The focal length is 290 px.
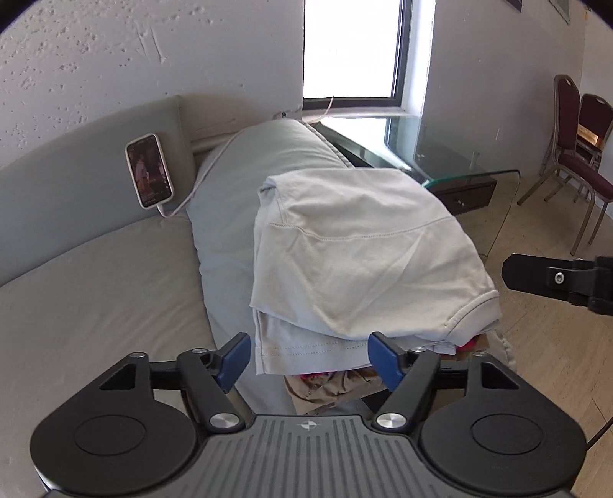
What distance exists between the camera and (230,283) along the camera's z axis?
13.85 inches

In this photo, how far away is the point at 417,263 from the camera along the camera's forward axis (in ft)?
0.781

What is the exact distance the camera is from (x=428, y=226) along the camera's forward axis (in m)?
0.267

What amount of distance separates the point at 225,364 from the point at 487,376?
0.311 ft

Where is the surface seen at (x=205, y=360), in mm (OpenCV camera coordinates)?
(-38, 34, 97)

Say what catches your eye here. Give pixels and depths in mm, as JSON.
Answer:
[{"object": "pale grey shirt", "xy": [356, 249], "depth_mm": 256}, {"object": "phone", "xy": [148, 171], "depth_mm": 504}, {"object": "grey sofa", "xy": [96, 307], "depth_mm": 348}]

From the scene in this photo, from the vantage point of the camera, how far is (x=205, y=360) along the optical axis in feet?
0.318

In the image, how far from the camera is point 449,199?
64.8cm

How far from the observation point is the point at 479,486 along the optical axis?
35 mm

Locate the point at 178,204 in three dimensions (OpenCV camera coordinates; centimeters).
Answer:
(-27.8, -13.7, 54.7)

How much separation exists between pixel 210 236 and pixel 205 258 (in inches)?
1.45

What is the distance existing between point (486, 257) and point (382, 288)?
981 mm

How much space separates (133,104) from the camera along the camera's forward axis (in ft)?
1.681

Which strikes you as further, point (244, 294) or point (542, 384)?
point (542, 384)

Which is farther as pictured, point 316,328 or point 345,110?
point 345,110

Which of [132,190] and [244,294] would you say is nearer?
[244,294]

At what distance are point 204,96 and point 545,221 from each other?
5.902 feet

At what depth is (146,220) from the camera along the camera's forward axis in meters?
0.517
